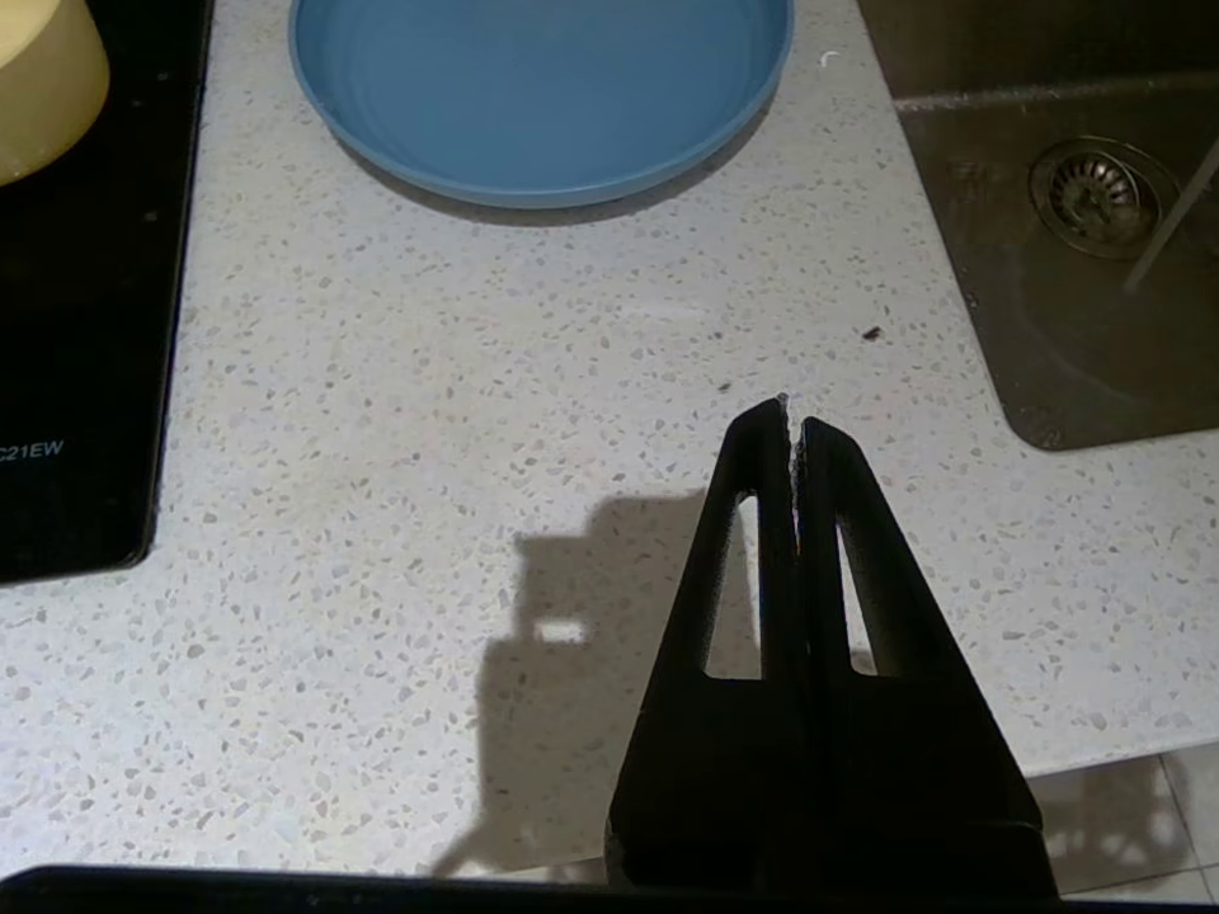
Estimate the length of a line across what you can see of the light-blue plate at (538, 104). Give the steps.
Actual size ~ 16.6 cm
Edge pixels: (315, 104), (763, 104)
Size in the image = 763 - 315 = 448 px
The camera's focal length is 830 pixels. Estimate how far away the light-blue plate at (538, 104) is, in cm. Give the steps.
Depth = focal length * actual size / size in the image = 830 * 16.6 / 448 = 30.8 cm
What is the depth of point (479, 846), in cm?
22.3
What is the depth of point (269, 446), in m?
0.268
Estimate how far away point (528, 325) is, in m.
0.290
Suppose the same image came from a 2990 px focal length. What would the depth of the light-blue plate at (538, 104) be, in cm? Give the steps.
Depth = focal length * actual size / size in the image = 2990 * 16.6 / 448 = 110.8 cm
